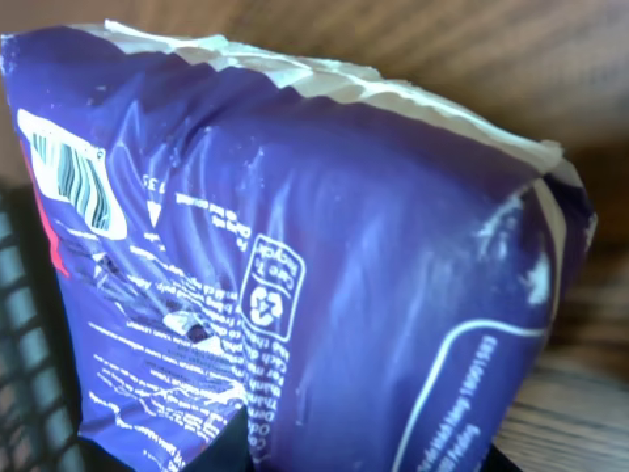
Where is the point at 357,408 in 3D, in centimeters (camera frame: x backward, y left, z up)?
(-6.2, -0.6, -2.5)

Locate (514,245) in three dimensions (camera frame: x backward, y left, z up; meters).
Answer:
(-0.052, -0.025, -0.001)

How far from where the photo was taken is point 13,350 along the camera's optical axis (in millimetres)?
376

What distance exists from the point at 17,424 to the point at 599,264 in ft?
1.452

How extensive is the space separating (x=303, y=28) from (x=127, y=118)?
0.068m

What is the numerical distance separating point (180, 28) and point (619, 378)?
0.192 metres

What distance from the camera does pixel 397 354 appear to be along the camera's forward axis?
0.192 feet

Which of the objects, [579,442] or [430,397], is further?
[579,442]

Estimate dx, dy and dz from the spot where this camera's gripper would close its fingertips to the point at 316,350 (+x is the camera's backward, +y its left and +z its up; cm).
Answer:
(3.1, 0.8, 1.7)

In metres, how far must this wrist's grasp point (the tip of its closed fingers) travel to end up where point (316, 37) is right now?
0.098

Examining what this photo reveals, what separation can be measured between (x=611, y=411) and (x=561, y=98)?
0.219ft

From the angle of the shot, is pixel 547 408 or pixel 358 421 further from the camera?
pixel 547 408

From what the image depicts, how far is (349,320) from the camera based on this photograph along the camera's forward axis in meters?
0.062

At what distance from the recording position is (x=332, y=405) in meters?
0.063

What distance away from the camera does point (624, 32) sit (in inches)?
2.75

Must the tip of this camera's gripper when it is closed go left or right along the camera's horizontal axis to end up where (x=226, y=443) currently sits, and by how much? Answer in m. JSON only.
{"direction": "left", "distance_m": 0.021}

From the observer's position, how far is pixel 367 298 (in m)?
0.060

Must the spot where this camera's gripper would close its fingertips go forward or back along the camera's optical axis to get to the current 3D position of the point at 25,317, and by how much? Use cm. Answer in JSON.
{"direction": "forward", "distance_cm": 29.2}

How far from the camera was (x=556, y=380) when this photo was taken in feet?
0.305

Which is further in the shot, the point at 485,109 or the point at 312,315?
the point at 485,109

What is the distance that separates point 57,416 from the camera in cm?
38.8

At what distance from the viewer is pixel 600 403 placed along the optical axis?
0.284 ft

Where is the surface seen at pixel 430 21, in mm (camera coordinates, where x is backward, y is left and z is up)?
(-97, -27, 50)

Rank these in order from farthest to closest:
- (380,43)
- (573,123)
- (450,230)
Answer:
(380,43), (573,123), (450,230)

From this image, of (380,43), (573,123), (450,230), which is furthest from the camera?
(380,43)

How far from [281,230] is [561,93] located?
0.202 ft
